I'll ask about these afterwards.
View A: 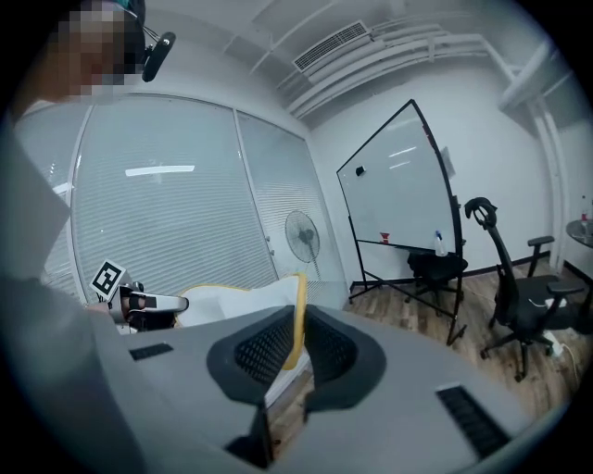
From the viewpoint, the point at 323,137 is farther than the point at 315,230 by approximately 0.31 m.
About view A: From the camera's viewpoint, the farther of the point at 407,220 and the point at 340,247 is the point at 340,247.
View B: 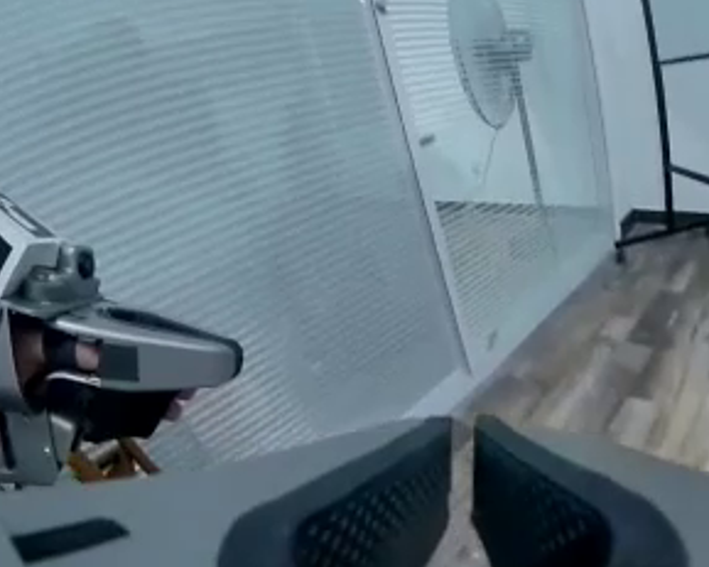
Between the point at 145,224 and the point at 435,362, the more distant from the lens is the point at 435,362.
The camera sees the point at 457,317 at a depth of 1.02 m.
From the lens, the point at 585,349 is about 0.99 m away.
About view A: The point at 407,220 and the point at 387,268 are 1.13 m apart.
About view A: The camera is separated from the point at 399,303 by 1.36 m.
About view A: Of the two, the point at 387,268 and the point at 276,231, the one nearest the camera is the point at 276,231.
